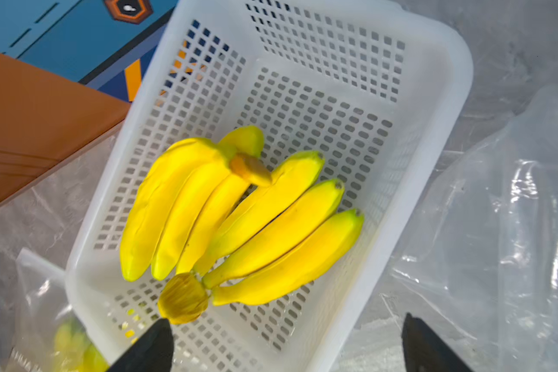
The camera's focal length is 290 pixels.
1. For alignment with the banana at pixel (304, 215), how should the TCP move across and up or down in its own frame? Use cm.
Right: 1.2cm, down: 5.8cm.
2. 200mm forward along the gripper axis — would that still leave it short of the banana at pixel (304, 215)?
No.
